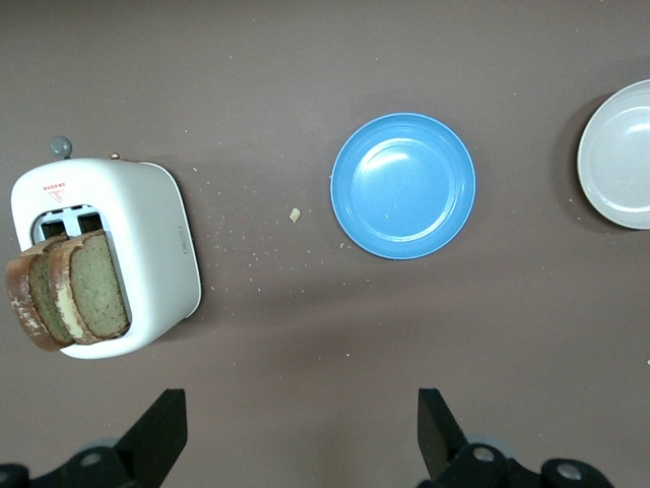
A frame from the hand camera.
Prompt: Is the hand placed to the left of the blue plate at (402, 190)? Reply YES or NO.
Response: YES.

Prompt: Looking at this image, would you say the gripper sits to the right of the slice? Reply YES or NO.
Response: YES.

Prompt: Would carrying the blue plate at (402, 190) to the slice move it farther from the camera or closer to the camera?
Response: closer

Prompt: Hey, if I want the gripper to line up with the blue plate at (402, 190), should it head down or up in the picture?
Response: up

